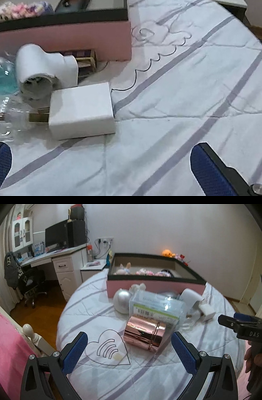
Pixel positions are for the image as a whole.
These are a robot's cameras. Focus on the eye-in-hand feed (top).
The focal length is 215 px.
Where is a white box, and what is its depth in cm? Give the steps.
Location: (81, 112)
Edge pixels: (48, 117), (112, 107)
Size in the image = √((112 − 48)² + (117 − 107)²) = 65 px
Actual size ≈ 4.9 cm
Depth = focal length × actual size / size in the image = 215 × 4.9 / 65 = 16.2 cm
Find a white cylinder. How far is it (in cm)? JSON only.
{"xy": [41, 68], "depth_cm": 16.1}
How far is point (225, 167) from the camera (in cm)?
7.7
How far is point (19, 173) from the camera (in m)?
0.147
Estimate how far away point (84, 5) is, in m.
0.291
